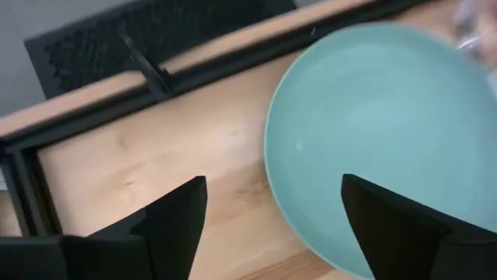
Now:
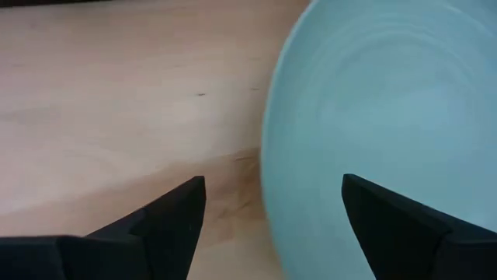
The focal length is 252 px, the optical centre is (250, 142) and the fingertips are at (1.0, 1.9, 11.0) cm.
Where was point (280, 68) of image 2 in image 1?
[272, 106]
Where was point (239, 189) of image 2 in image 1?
[261, 179]
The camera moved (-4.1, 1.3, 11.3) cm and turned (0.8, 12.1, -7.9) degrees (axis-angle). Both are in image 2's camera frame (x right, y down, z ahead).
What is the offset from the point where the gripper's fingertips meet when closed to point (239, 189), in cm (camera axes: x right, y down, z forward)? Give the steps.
Match in image 1: (261, 179)
Lens distortion: small
Corrected for the turn = (261, 179) rotated by (-0.8, -12.1, 7.9) degrees = (202, 181)
Parallax in x = 202 - 239 = -37 px
Pixels from centre = 202 - 250 = -48 px
Depth = (focal length * move right - pixels from centre * move ahead) / parallax = (252 * (-4.1) - (-48) * 11.3) / (-37) = (-1033.2 - (-542.4)) / (-37) = -490.8 / (-37) = 13.3 cm
Right of the camera = (x - centre x) * depth / focal length = (239 - 250) * 13.3 / 252 = -0.6 cm
Down from the camera = (y - centre y) * depth / focal length = (189 - 142) * 13.3 / 252 = 2.5 cm
Offset = (right, down, depth) - fingertips = (-0.6, 2.5, 13.3) - (1.0, 1.9, 11.0) = (-1.6, 0.6, 2.3) cm
Between the fingers? no
